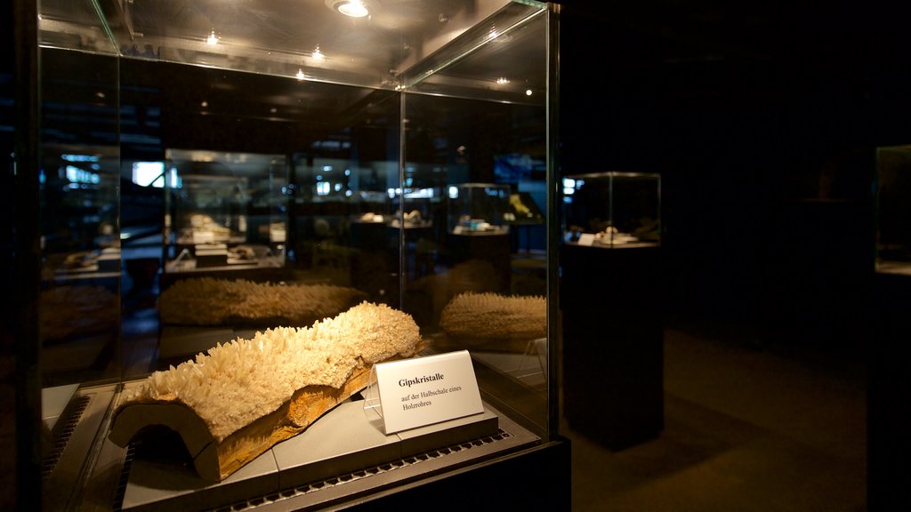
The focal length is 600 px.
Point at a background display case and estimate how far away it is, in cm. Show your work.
Location: (614, 306)
Edge pixels: (608, 172), (616, 448)
Size in pixels = √((616 − 608)² + (448 − 172)²) = 276 px
Physical size ≈ 135.9 cm
Distance from the camera = focal length × physical size ÷ size in pixels = 600 × 135.9 ÷ 276 = 295.4 cm
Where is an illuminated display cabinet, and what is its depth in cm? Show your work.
Location: (613, 210)
Edge pixels: (564, 208), (660, 210)
Size in pixels = √((660 − 564)² + (210 − 208)²) = 96 px
Physical size ≈ 51.2 cm
Distance from the camera = focal length × physical size ÷ size in pixels = 600 × 51.2 ÷ 96 = 320.0 cm
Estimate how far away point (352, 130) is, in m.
2.17
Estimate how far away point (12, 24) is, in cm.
93.7
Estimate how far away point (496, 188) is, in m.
2.21
